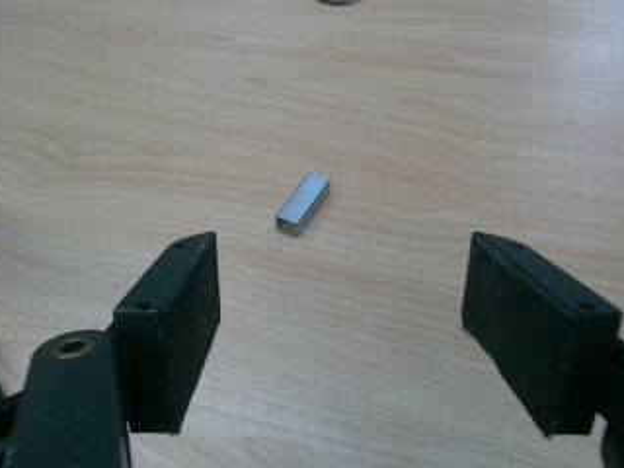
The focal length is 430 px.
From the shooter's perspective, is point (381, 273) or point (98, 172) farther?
point (98, 172)

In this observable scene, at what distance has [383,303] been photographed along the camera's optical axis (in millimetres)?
183

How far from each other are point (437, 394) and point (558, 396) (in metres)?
0.09

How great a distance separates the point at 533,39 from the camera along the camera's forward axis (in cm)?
32.0

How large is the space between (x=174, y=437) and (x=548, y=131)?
25.2cm

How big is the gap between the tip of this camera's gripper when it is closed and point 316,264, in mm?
86

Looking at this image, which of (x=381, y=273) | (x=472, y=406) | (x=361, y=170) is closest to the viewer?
(x=472, y=406)

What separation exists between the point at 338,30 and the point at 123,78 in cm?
17.3

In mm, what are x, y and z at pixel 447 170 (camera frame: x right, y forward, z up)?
(74, 233, 35)

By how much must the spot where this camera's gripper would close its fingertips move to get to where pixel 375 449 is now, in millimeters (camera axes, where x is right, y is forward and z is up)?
(15, 34, -68)

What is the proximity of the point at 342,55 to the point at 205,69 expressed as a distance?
4.07 inches

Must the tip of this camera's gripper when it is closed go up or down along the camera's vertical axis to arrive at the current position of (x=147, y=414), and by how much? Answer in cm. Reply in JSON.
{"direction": "down", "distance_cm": 2.4}

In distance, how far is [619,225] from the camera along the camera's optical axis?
20.3cm

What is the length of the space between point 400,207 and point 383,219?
12mm

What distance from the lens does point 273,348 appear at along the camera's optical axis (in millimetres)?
172

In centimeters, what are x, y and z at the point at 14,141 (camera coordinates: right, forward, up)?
(-19.5, 27.2, 6.1)

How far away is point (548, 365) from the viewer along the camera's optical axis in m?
0.07

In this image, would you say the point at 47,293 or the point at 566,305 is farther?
the point at 47,293

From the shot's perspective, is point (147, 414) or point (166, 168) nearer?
point (147, 414)

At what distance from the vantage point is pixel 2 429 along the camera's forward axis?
2.35 inches

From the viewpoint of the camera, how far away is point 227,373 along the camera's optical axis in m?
0.17

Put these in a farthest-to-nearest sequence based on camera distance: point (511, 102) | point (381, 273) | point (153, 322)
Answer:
1. point (511, 102)
2. point (381, 273)
3. point (153, 322)

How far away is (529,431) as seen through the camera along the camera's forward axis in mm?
148

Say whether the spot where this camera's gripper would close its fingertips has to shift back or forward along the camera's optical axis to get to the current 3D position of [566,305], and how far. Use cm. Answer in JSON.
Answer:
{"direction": "back", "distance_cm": 4.4}

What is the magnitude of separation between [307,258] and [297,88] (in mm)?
146

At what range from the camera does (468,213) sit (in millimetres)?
212

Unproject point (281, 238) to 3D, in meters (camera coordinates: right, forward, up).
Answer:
(-0.015, 0.208, -0.002)
